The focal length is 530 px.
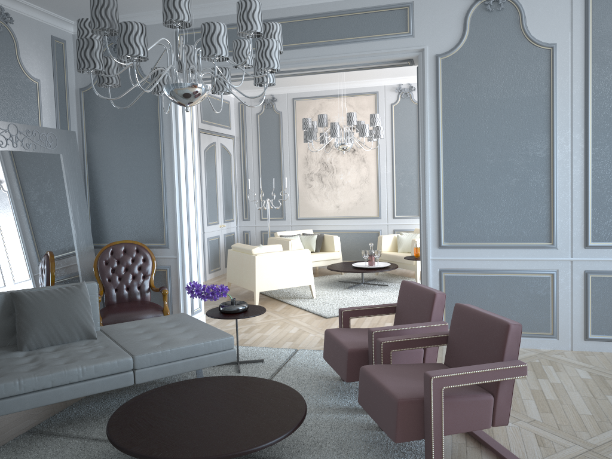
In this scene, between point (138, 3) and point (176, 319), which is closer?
point (176, 319)

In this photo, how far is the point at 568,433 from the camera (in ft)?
8.46

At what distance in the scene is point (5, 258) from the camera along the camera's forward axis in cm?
381

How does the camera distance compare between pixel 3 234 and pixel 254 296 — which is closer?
pixel 3 234

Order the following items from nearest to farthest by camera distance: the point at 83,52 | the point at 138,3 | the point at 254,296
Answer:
the point at 83,52, the point at 138,3, the point at 254,296

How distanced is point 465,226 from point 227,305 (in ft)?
6.04

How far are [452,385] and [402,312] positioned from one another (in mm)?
1133

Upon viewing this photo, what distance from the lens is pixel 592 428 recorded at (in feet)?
8.57

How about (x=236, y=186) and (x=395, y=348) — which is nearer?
(x=395, y=348)

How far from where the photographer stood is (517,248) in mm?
3869

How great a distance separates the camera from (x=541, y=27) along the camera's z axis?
373 cm

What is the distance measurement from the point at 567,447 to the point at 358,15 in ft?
10.4

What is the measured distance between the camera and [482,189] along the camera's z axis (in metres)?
3.90

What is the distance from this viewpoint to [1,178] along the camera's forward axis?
3866 mm

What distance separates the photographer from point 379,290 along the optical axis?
241 inches

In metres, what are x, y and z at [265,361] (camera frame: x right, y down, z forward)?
(-0.29, 1.00, 3.73)

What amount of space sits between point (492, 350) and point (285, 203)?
19.6ft

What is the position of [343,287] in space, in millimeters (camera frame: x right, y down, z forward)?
(460, 811, 6425)

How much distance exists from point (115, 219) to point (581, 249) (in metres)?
3.80

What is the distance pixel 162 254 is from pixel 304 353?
160 centimetres

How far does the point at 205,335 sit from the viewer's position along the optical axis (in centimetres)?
317

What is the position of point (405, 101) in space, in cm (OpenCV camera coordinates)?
(142, -169, 756)

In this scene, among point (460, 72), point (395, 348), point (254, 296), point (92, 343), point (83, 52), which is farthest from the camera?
point (254, 296)
